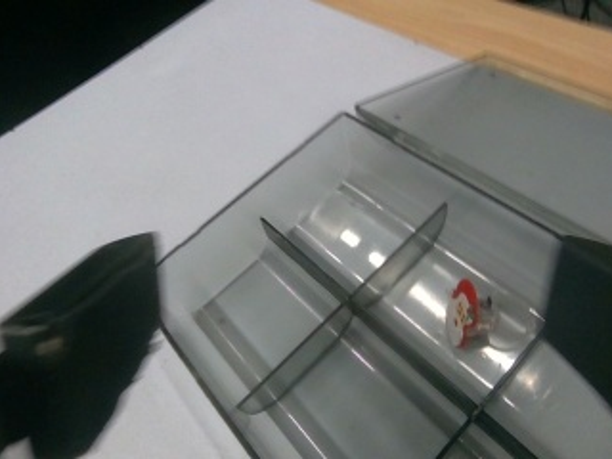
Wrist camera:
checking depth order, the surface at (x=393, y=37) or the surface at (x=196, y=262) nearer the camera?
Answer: surface at (x=196, y=262)
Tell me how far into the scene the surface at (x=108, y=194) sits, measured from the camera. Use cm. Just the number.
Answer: 26.4
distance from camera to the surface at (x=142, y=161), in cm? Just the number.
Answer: 27.4
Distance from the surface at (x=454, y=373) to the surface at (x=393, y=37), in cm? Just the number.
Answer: 23.6
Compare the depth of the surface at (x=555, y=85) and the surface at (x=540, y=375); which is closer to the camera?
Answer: surface at (x=540, y=375)
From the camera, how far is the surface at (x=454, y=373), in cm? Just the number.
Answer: 15.9
